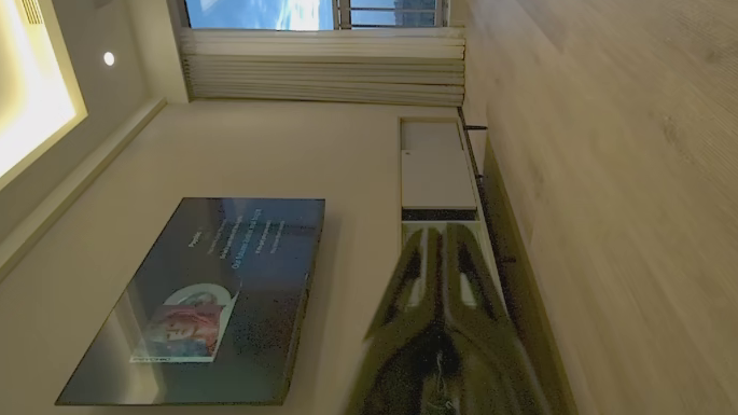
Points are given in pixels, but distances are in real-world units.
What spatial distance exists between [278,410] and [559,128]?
131.0 centimetres

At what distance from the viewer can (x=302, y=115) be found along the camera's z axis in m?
3.972

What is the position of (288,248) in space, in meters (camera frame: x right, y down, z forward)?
(-0.348, 0.181, 2.474)

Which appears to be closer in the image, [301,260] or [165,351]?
[165,351]

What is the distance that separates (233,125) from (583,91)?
2.891 m

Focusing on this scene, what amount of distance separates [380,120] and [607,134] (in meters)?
2.692

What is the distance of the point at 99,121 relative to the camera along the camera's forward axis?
3.626 meters

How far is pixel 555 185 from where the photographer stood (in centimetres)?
172.8

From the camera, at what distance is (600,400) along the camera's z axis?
4.537ft

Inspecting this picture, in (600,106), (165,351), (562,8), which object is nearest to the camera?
(600,106)

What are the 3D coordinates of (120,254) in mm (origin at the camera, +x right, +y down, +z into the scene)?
(-1138, 214, 2678)

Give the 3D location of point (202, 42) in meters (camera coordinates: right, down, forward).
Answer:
(-1.214, -1.210, 4.026)

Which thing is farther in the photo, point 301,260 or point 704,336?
point 301,260

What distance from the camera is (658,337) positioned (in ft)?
3.407

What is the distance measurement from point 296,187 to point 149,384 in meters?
1.430

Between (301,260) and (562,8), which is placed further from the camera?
(301,260)

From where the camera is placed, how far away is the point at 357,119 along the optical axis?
3.880 m

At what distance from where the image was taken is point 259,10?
13.539 feet

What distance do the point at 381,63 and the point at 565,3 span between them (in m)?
2.492

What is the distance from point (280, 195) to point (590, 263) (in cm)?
197.3

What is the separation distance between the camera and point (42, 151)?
3115 mm

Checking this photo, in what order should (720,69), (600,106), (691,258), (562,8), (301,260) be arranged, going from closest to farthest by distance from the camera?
(720,69) → (691,258) → (600,106) → (562,8) → (301,260)

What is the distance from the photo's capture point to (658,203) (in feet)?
3.314
